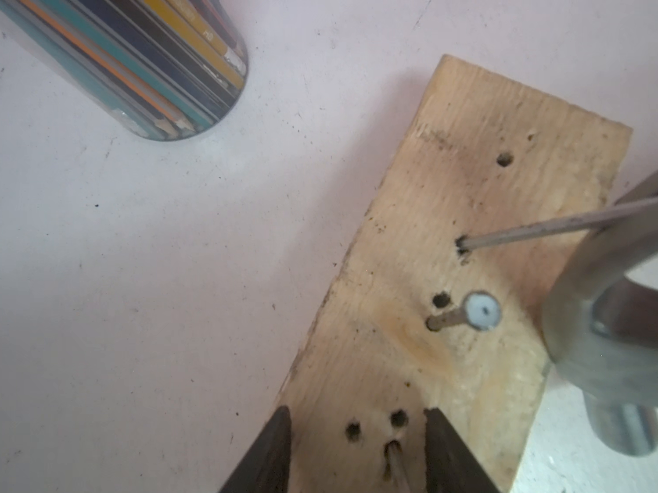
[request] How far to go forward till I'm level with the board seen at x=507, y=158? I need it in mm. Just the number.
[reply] 56
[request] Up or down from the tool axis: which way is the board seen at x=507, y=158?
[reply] up
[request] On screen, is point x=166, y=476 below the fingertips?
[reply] yes
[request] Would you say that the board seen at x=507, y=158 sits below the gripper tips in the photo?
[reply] no
